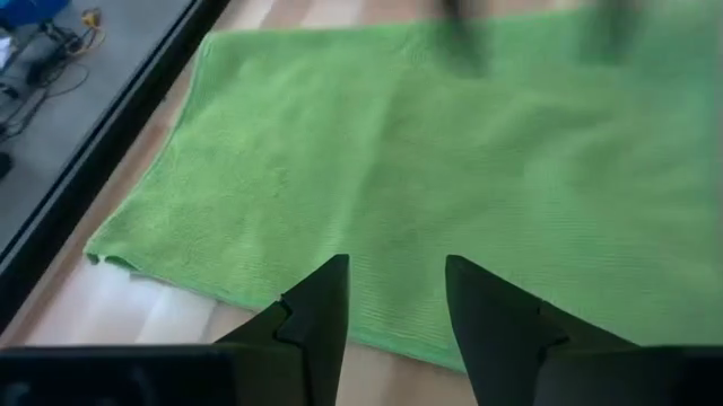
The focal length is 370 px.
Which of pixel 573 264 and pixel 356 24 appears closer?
pixel 573 264

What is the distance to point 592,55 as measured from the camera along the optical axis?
19.7 centimetres

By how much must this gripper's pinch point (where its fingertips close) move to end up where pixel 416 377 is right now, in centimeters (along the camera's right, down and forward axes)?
(1.0, 4.9, 3.4)

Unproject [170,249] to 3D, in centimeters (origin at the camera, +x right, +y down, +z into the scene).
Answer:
(-11.2, 2.5, 21.0)

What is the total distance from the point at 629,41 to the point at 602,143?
71 mm

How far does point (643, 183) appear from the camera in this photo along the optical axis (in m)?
0.157

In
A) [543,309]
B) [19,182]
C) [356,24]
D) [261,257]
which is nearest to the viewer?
[543,309]

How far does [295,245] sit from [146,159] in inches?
5.77

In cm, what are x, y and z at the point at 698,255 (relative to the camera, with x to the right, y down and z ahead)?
(12.7, 1.9, 13.8)

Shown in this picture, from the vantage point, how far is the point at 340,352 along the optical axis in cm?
9.0

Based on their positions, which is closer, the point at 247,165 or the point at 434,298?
the point at 434,298

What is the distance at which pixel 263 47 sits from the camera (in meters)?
0.285

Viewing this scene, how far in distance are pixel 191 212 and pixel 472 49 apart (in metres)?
0.198

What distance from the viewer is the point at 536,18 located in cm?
22.2

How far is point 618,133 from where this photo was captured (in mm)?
171

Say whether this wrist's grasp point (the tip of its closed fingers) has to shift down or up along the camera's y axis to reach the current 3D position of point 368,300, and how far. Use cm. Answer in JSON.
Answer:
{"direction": "down", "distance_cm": 2.3}

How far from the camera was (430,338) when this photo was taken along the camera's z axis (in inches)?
5.87

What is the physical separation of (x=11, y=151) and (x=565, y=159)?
107.22 inches

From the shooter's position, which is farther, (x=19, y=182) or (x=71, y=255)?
(x=19, y=182)

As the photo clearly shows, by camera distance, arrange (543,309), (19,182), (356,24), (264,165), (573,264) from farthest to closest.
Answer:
(19,182)
(356,24)
(264,165)
(573,264)
(543,309)

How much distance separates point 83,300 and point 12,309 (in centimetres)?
4.9

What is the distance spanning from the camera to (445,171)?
0.612 ft

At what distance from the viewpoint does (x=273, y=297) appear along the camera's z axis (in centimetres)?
17.8

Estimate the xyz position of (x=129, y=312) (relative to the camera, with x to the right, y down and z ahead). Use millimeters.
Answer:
(-127, 58, 196)

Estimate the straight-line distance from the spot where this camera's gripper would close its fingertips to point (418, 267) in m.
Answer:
0.058

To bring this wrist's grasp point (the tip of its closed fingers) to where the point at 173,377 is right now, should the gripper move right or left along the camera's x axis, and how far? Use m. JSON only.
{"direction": "left", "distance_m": 0.029}

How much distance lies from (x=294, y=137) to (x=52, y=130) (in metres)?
2.445
